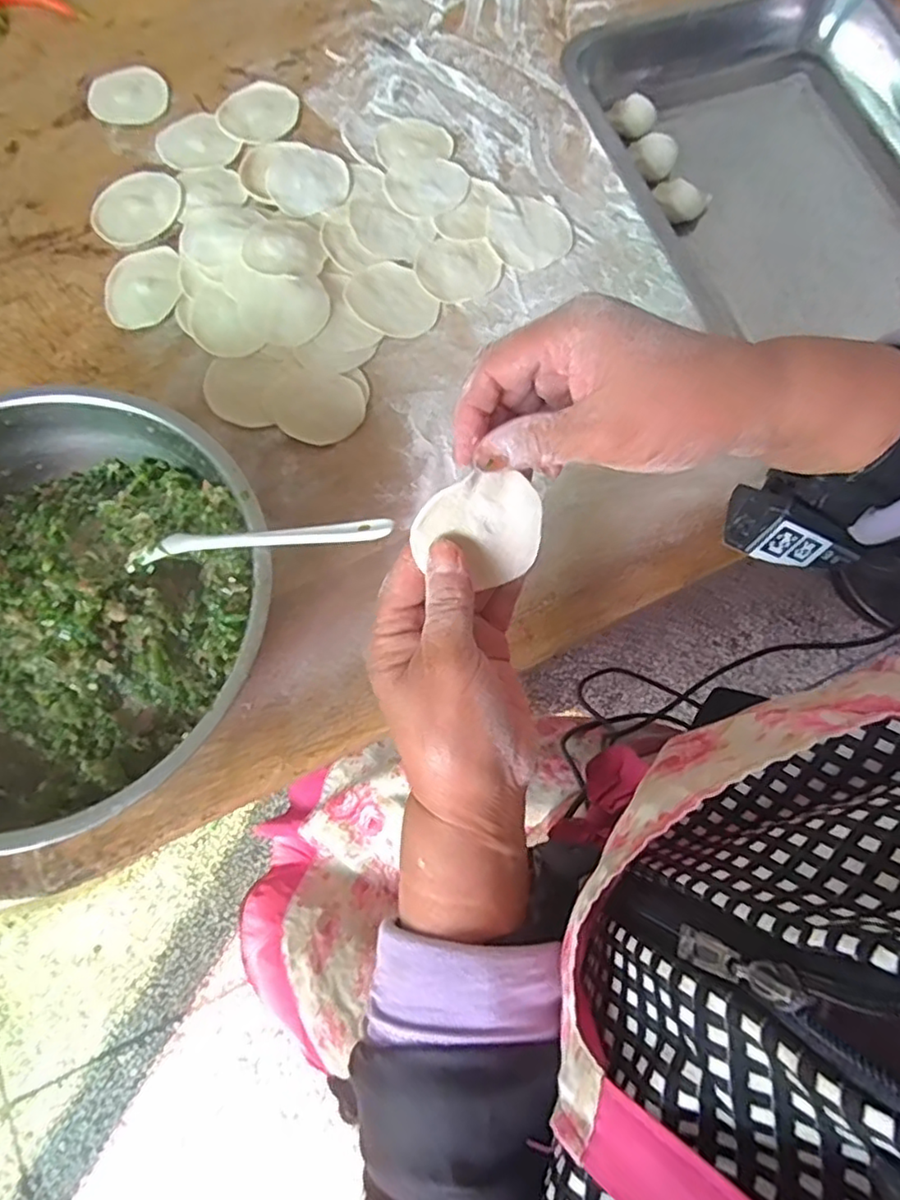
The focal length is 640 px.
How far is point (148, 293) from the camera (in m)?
0.445
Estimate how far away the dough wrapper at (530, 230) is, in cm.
46.5
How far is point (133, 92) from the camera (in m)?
0.501
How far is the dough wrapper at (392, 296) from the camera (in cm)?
44.0
